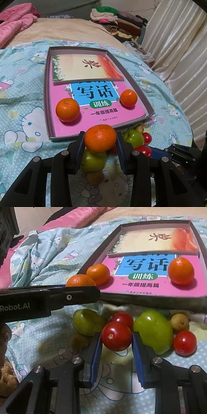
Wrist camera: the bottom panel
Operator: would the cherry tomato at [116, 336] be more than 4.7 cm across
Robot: no
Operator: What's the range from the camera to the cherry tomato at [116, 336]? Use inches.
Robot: around 4.1 in
